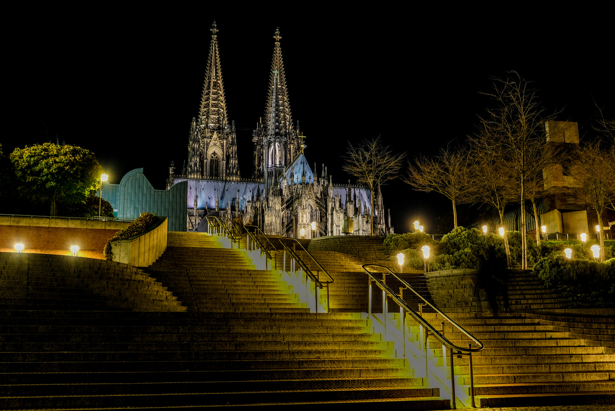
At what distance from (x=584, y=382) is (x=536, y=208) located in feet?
95.6

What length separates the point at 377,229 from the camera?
6082 centimetres

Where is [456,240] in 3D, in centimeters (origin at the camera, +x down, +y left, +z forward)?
(145, -623, 2275)

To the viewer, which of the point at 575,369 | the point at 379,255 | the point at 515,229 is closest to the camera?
the point at 575,369

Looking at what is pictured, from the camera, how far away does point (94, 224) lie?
2078 centimetres

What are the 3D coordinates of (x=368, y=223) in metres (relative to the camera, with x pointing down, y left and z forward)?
(2.05, -6.83, 60.39)

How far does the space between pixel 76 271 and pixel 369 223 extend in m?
48.8

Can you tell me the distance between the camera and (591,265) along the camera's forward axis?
1575cm

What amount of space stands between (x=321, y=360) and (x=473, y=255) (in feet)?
46.0

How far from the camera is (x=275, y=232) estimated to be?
2405 inches

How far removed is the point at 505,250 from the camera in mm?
22829

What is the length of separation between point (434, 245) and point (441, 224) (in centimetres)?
2814

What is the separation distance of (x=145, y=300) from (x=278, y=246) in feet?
35.4

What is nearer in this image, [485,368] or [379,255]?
[485,368]

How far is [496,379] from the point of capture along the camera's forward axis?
875 cm

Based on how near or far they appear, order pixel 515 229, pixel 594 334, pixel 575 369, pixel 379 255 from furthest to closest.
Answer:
pixel 515 229
pixel 379 255
pixel 594 334
pixel 575 369

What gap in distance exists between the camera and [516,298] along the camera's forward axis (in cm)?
1603

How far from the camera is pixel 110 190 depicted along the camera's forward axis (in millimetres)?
31914

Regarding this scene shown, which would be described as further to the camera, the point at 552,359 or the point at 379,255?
the point at 379,255

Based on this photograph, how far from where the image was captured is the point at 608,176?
25147 millimetres

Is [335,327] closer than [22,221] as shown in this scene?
Yes

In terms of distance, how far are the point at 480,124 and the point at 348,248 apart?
36.0 feet

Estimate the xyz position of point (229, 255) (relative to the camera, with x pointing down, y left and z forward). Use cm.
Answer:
(166, 260, 1808)
